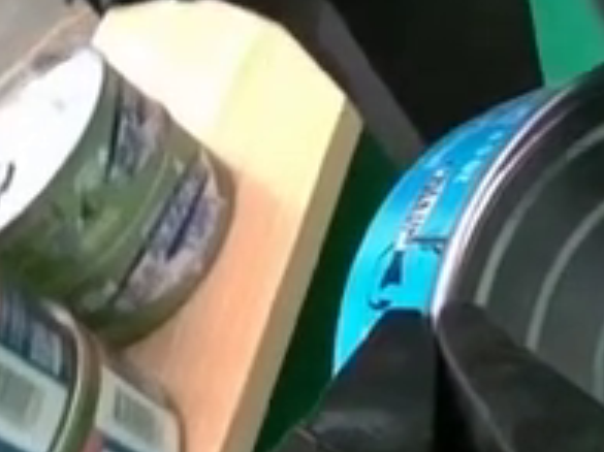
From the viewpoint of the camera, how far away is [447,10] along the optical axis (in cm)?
16.1

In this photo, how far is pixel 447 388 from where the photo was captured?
0.089 m

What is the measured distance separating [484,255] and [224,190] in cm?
23.0

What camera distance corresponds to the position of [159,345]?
0.322m

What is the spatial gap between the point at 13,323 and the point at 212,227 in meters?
0.091

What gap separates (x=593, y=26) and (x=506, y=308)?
0.255 m

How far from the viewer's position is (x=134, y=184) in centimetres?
30.6

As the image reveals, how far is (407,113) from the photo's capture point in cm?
15.2

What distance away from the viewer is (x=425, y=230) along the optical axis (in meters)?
0.118

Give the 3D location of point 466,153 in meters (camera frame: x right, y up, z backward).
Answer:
(0.020, 0.009, -0.122)

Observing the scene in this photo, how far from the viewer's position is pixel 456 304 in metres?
0.110

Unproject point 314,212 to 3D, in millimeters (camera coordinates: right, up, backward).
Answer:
(4, 5, -319)

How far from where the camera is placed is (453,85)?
15.7 centimetres

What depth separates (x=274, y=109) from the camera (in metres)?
0.359

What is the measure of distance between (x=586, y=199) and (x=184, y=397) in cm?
20.2

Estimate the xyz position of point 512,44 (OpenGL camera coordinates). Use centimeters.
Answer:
(3.5, 3.0, -16.3)
